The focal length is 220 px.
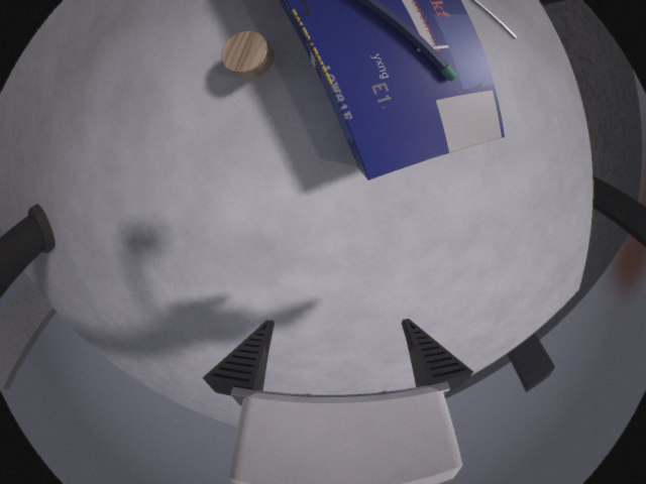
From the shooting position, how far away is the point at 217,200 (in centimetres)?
15.9

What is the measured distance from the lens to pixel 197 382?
0.356m

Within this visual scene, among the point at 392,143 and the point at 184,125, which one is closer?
the point at 392,143

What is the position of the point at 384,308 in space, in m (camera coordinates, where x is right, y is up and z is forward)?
(0.065, -0.071, 0.223)

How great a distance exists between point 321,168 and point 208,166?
8.6cm

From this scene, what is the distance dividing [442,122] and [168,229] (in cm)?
22.8

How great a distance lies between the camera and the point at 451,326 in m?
0.251

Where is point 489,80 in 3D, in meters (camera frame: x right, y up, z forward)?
(0.098, 0.096, 0.079)

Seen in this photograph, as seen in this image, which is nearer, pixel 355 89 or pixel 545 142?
pixel 355 89

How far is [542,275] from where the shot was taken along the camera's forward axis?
0.711 feet

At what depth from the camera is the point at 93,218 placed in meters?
0.159

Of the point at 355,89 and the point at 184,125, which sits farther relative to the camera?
the point at 184,125

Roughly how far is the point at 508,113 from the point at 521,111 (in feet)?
0.066

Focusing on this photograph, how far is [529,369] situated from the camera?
925mm

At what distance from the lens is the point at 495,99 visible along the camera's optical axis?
8.5cm

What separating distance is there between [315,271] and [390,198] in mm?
90

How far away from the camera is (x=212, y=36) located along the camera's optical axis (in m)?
0.093
